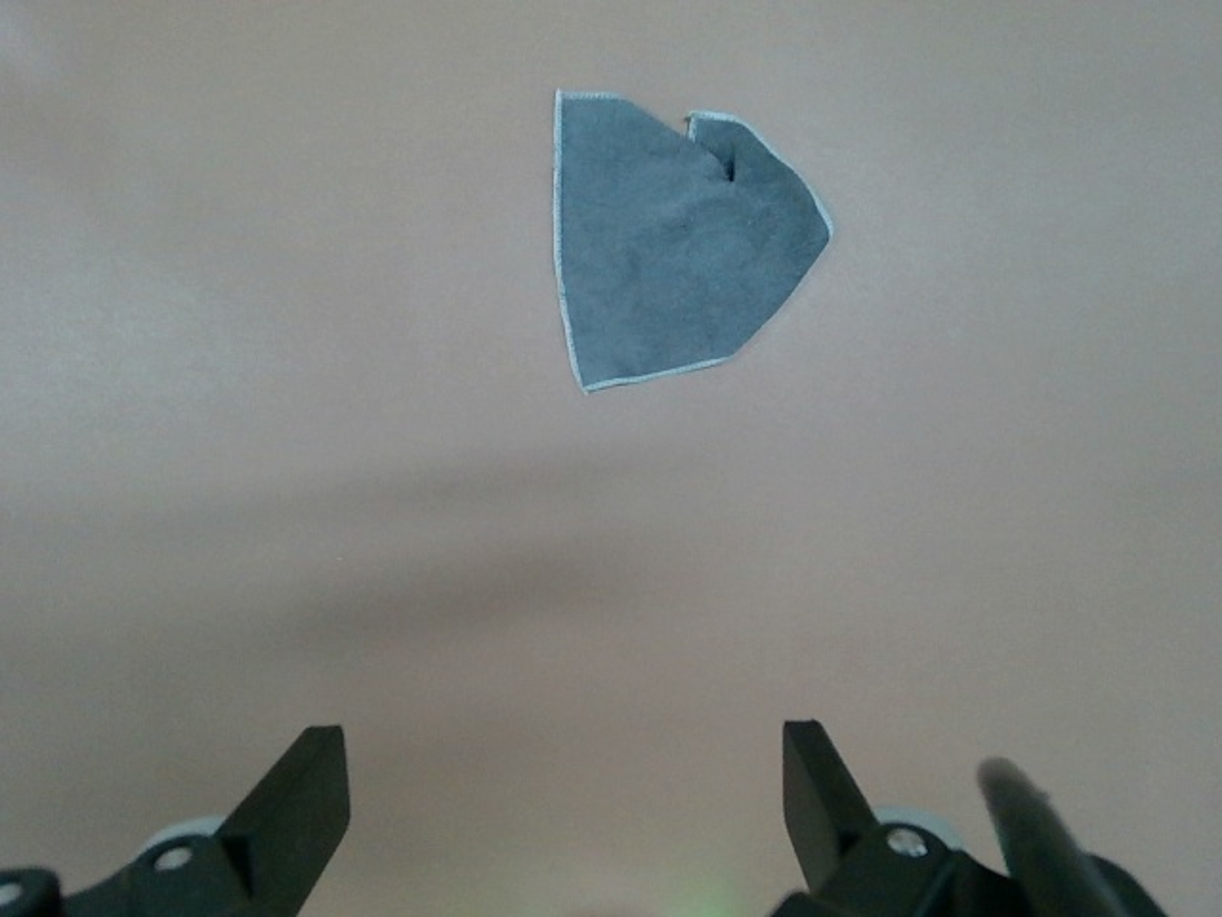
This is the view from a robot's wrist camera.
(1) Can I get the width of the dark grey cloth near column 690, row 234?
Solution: 22.2 centimetres
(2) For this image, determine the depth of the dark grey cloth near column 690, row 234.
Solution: 60.3 centimetres
